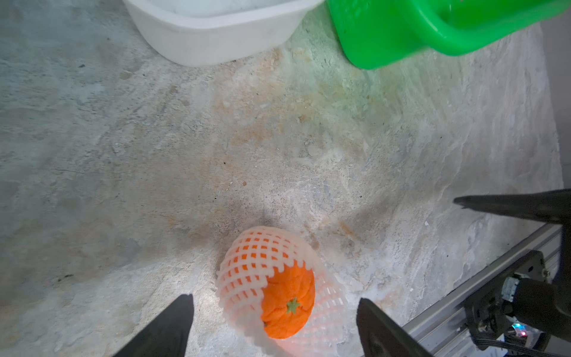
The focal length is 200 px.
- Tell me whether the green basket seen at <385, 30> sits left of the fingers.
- No.
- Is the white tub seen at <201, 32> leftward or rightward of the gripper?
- Left.
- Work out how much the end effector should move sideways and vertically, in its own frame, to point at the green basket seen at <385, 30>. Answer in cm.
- Right 9.0 cm; up 12.2 cm.
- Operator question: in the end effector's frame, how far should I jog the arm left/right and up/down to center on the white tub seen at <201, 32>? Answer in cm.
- Left 4.4 cm; up 11.1 cm.
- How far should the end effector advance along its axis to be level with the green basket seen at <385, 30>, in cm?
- 13.9 cm.
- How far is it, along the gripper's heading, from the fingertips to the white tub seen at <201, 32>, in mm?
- 78 mm.
